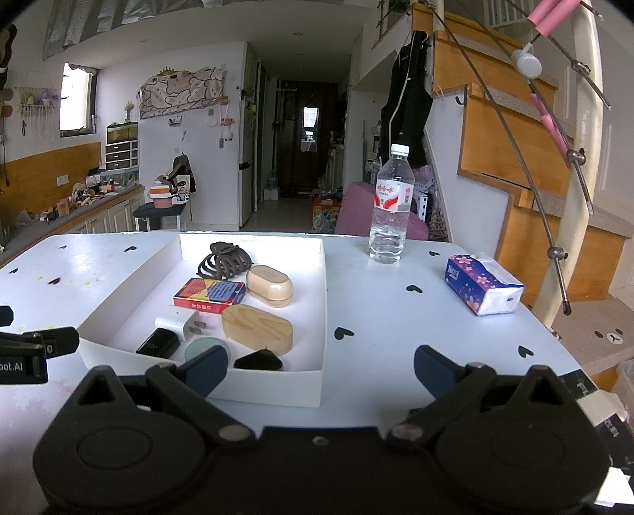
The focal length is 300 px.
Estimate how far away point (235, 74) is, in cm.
214.5
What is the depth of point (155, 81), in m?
2.038
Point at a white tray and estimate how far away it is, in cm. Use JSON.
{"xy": [122, 322], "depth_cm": 31.1}
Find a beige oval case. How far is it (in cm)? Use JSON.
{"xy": [267, 283], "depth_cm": 36.8}
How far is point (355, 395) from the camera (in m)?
0.259
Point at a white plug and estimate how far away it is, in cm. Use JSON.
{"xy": [181, 321], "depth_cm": 29.5}
